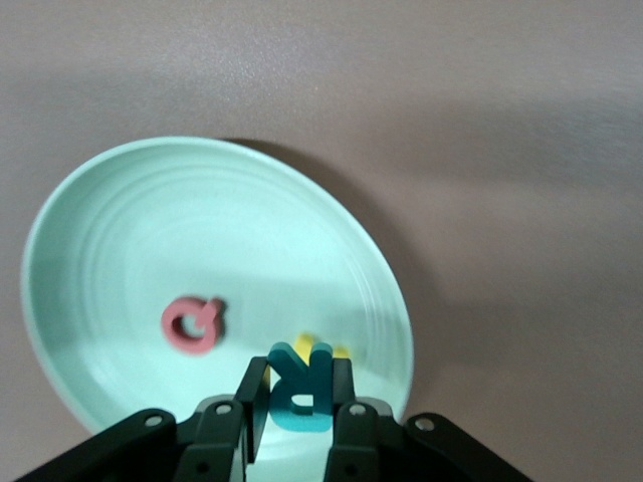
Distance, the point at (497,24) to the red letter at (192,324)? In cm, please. Close to 20cm.
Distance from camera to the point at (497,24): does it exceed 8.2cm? Yes.
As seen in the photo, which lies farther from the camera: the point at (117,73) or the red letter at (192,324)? Looks like the red letter at (192,324).
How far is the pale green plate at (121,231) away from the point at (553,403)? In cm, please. ~24cm
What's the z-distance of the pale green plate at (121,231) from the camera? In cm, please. Somewhere near 20cm.
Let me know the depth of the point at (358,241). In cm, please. The camera is 17cm from the point at (358,241).
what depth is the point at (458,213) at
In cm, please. It's 18cm away.
